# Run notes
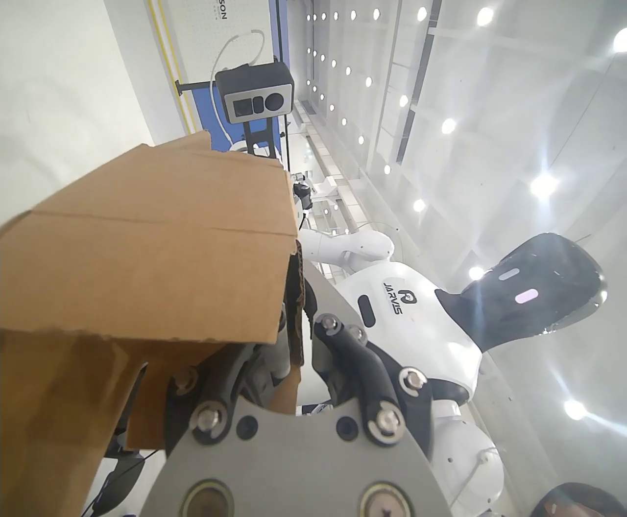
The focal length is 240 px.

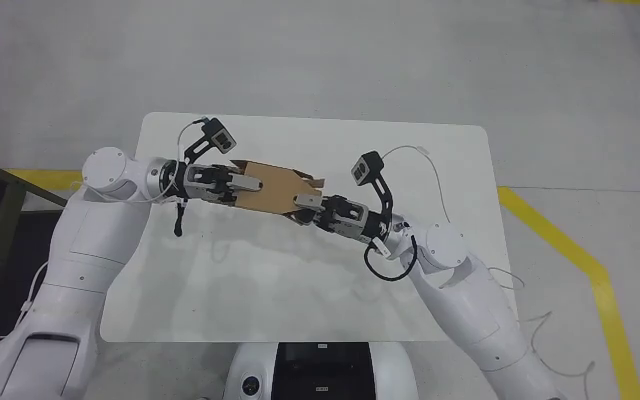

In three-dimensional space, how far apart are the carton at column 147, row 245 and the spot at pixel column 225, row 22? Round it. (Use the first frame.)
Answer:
3.1 m
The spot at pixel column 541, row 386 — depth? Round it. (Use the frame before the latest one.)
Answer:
3.3 m
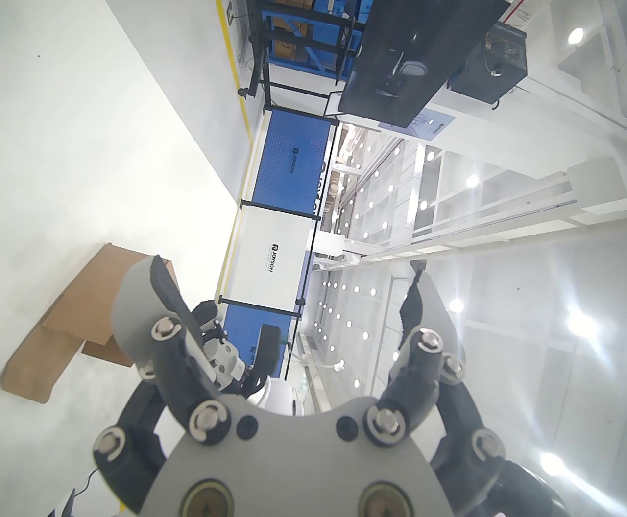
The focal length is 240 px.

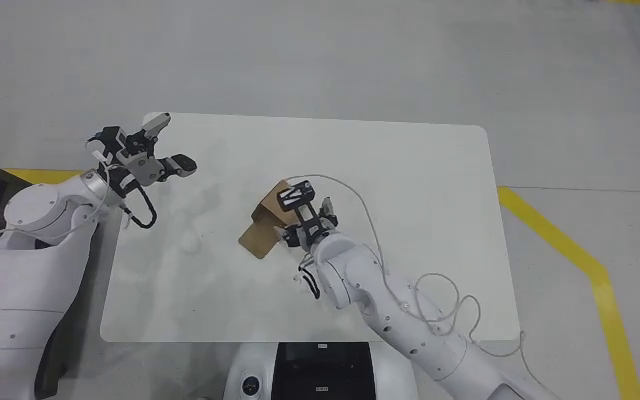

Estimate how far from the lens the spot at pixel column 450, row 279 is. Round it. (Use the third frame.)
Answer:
5.0 m
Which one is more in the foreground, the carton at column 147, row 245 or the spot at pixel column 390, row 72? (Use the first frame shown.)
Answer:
the carton at column 147, row 245
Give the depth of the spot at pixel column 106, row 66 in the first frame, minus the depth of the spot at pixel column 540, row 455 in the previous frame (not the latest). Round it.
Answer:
-2.6 m
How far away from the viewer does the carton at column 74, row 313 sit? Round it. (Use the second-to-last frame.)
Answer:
0.2 m
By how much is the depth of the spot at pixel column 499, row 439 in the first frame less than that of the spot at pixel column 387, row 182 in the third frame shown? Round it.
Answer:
2.0 m
